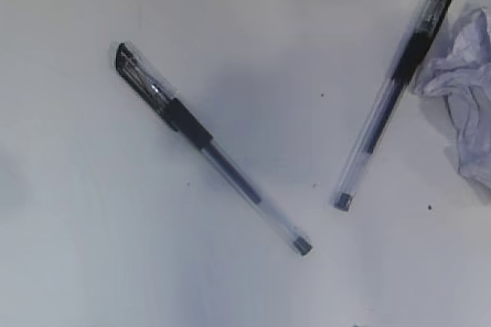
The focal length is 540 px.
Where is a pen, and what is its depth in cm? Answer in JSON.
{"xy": [132, 66], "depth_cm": 28.9}
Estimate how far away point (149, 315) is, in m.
0.296
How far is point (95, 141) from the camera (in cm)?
29.0
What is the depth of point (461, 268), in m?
0.330
